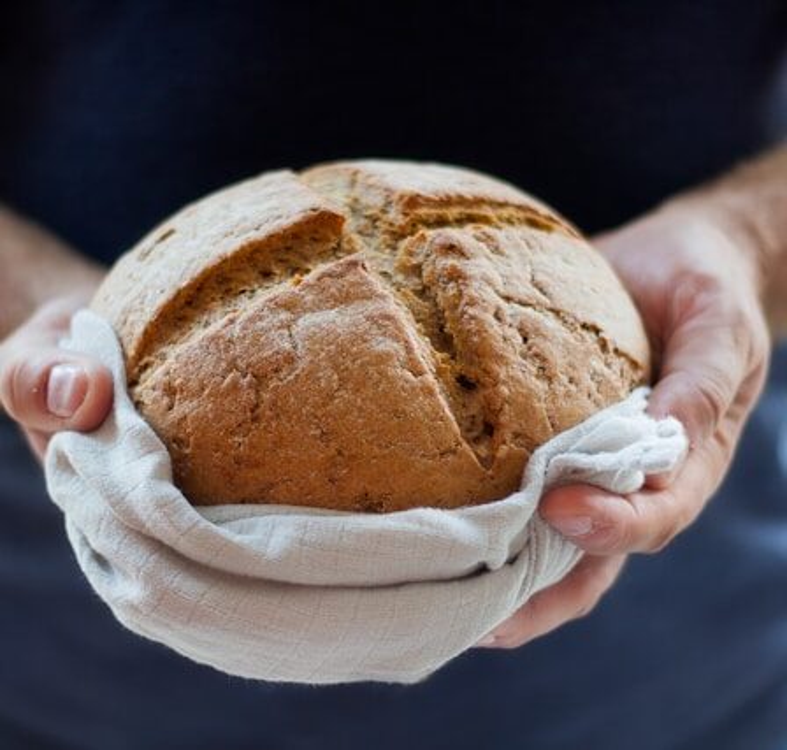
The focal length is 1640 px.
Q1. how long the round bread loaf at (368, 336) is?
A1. 19.4cm

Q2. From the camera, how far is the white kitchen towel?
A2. 57.9cm

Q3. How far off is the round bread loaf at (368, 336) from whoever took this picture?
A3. 59.7cm

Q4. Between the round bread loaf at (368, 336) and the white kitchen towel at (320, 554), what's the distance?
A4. 8.1cm

